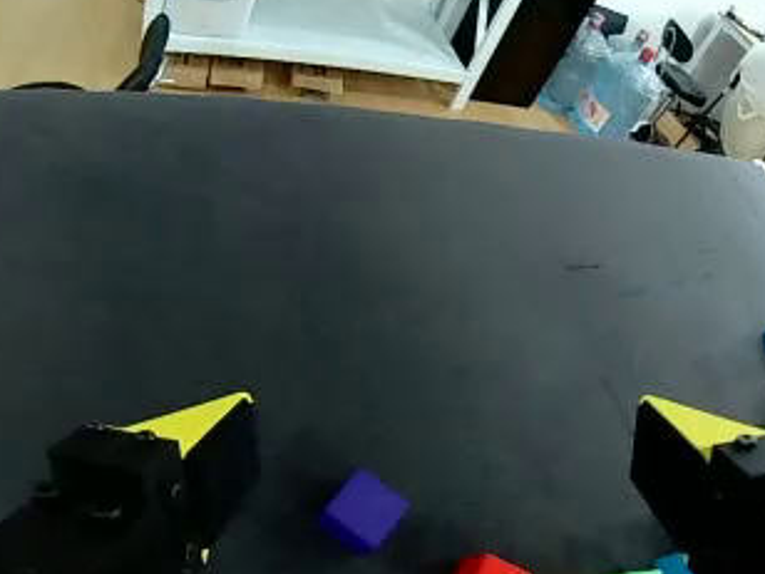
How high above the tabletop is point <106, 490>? 185 millimetres
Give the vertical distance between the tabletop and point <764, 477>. 227 millimetres
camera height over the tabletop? 273 millimetres
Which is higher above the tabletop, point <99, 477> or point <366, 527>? point <99, 477>
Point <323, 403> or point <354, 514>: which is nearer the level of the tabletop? point <323, 403>
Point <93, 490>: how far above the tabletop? 184 millimetres
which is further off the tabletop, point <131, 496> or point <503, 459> point <131, 496>
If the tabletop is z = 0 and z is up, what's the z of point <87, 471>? 186 millimetres
